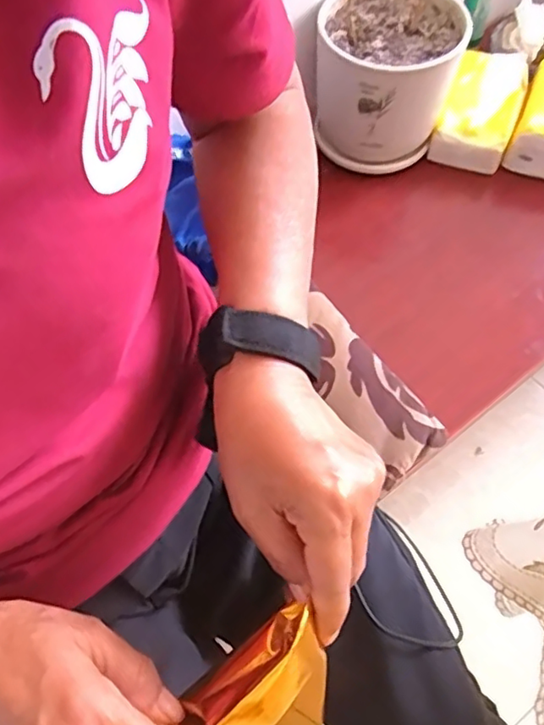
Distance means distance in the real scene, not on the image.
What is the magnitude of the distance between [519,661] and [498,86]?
30.57 inches

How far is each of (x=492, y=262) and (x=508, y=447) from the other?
0.328 m

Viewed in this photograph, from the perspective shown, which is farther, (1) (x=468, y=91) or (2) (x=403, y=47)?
(1) (x=468, y=91)

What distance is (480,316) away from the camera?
0.679m

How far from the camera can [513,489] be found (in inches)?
34.32

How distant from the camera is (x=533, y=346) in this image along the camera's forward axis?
644mm

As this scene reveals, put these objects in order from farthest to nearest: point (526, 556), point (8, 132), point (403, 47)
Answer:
point (403, 47), point (526, 556), point (8, 132)

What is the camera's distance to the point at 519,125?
746 millimetres

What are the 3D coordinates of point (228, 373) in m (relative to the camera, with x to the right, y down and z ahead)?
(-0.022, 0.006, 0.284)

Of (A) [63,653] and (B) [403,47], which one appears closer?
(A) [63,653]

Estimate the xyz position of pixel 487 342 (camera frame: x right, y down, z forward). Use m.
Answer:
(0.242, -0.022, 0.665)

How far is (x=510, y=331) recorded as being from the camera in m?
0.659

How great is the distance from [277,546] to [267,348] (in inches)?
3.68

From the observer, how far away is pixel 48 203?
6.84 inches

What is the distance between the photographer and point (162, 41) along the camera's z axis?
20.8cm

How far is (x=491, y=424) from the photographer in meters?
0.915

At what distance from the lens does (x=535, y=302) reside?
0.670 metres

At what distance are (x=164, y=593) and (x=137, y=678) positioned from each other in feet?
0.457

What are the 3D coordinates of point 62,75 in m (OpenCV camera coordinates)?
(-0.059, -0.081, 0.165)

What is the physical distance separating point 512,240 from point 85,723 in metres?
0.703

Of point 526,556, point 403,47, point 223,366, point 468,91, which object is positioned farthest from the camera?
point 468,91

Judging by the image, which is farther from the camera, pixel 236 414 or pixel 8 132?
pixel 236 414

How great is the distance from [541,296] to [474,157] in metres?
0.207
